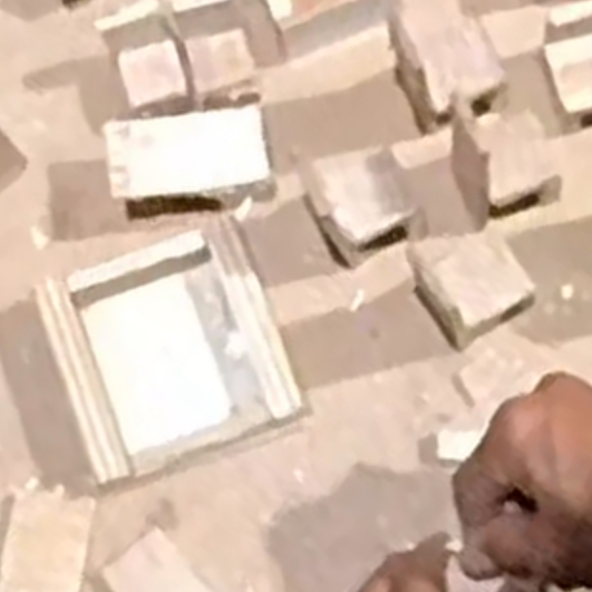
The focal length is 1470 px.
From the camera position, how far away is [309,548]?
655 mm

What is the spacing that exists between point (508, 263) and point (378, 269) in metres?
0.07

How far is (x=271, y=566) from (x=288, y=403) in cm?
7.3

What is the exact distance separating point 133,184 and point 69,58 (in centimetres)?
9.4

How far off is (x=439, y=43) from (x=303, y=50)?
7.5 cm

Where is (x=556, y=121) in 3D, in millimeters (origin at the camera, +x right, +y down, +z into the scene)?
(123, -82, 690)

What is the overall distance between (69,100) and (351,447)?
0.22 m

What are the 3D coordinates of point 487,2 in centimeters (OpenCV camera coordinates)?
(9.6, -14.6, 73.4)

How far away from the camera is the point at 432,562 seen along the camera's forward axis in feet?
1.98

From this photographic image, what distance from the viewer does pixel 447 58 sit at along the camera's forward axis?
0.68 meters

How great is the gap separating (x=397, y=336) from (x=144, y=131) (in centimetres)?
15.1

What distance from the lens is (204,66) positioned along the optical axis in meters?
0.71

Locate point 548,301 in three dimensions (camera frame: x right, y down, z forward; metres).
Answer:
(0.118, 0.003, 0.680)

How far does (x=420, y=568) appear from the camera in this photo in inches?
23.57

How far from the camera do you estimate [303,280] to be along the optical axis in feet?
2.29

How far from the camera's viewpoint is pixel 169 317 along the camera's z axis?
701 millimetres

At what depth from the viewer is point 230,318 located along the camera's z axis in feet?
2.21

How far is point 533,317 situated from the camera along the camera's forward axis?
676mm
